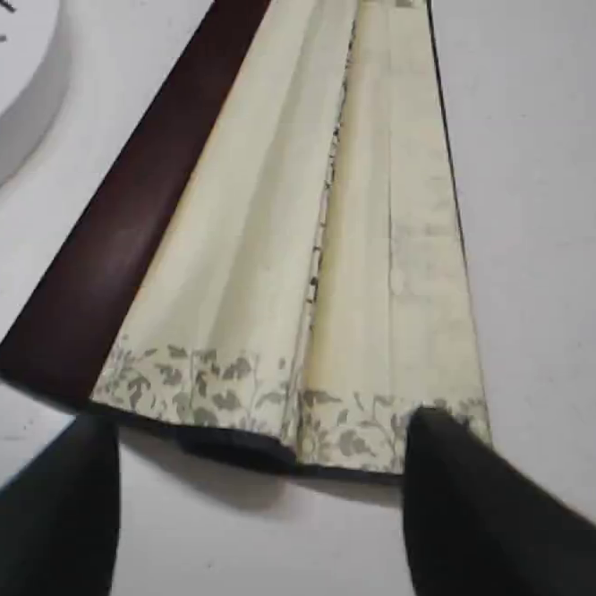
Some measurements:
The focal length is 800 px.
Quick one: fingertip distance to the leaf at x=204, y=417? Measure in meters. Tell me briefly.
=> About 0.095 meters straight-line.
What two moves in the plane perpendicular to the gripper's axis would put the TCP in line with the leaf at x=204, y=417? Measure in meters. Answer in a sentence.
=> Move 0.014 meters left and 0.040 meters down.
